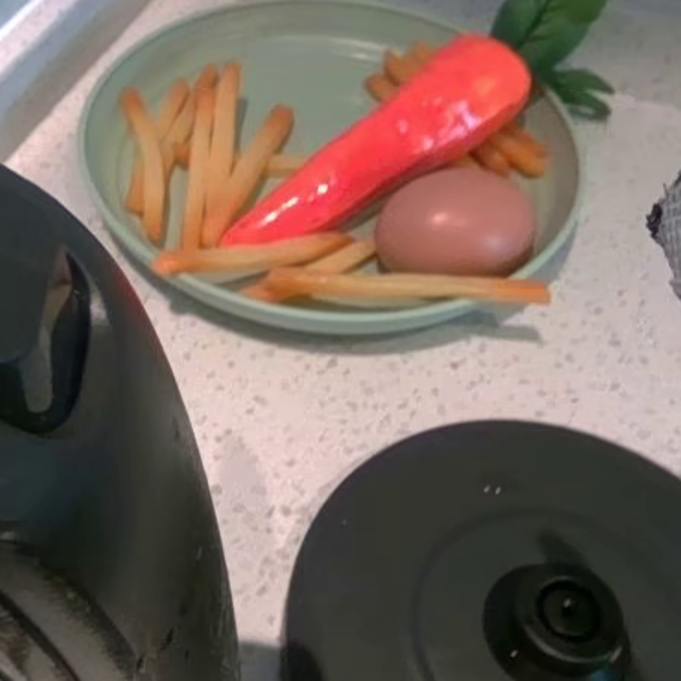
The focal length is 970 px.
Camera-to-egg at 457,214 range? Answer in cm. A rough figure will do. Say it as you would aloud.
thirty-four centimetres

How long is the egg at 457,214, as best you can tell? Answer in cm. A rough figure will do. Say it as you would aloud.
five centimetres

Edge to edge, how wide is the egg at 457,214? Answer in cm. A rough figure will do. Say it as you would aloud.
four centimetres

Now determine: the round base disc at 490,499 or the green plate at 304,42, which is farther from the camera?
the green plate

